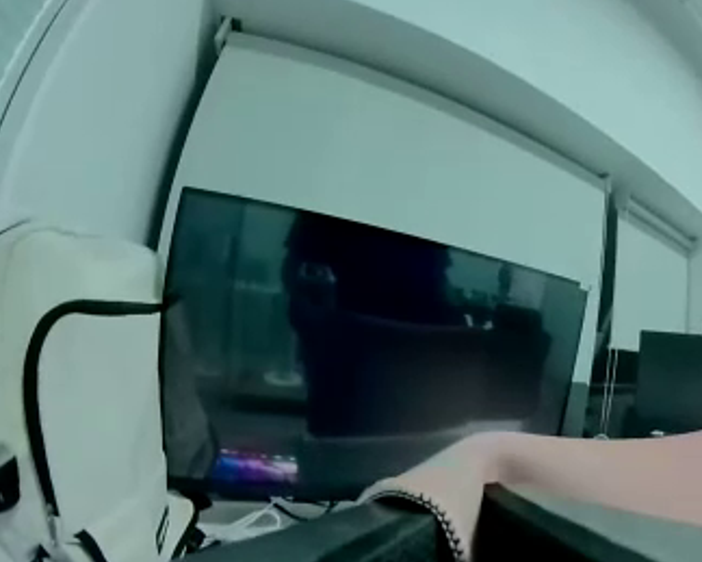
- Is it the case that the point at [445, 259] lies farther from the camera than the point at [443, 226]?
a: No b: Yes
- a: No
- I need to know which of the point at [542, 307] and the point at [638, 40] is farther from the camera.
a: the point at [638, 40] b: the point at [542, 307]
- a: the point at [638, 40]
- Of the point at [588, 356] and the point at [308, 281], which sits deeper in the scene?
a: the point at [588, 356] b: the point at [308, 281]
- a: the point at [588, 356]
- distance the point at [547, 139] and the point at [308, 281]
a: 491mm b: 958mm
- b: 958mm
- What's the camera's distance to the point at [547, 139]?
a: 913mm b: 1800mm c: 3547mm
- a: 913mm
